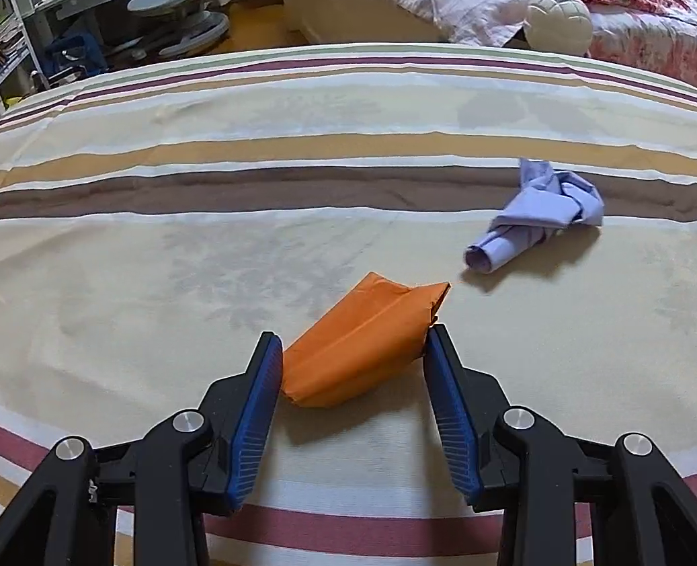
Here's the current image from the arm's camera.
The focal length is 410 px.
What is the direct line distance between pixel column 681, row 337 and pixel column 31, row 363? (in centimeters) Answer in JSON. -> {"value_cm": 27.0}
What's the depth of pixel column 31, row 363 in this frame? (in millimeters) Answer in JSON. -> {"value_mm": 137}
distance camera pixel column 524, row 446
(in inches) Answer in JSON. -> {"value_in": 2.8}
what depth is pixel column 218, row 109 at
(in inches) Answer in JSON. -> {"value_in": 9.5}
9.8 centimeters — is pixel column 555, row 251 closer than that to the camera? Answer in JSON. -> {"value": false}
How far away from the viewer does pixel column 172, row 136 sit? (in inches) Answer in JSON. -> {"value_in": 8.9}
